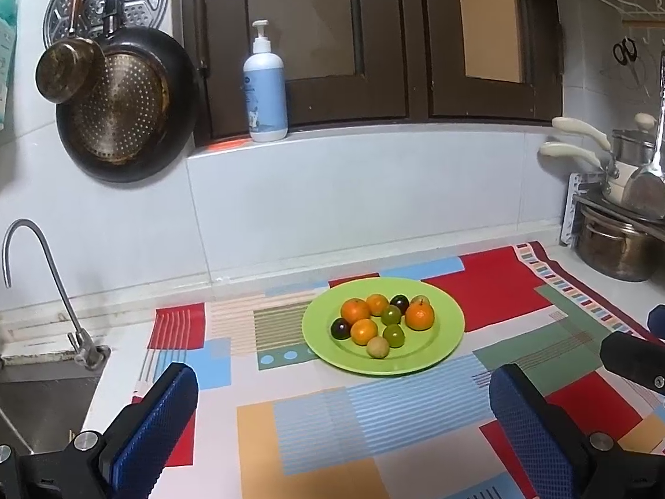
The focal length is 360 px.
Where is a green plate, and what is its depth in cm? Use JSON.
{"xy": [429, 346], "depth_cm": 43.0}
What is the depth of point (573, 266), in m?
0.597
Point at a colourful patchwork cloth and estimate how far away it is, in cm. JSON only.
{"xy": [313, 492], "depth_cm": 26.8}
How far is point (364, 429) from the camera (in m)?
0.334
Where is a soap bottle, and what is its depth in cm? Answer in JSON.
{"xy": [265, 90], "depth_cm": 45.4}
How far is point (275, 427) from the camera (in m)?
0.340
